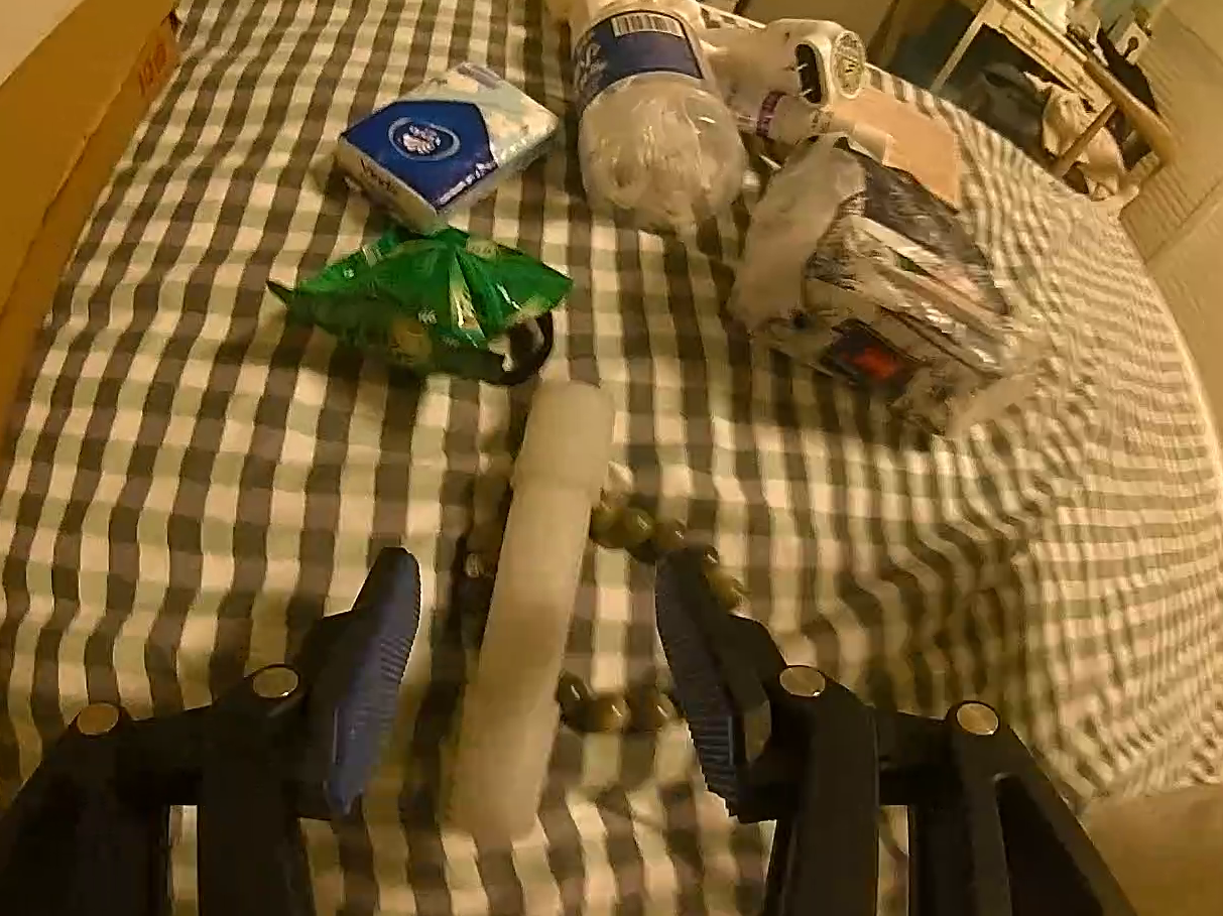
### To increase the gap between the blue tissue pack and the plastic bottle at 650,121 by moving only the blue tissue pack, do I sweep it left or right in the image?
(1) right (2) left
2

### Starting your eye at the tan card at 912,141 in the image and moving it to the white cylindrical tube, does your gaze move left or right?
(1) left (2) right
1

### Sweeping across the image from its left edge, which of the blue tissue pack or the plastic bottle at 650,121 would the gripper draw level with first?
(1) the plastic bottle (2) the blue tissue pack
2

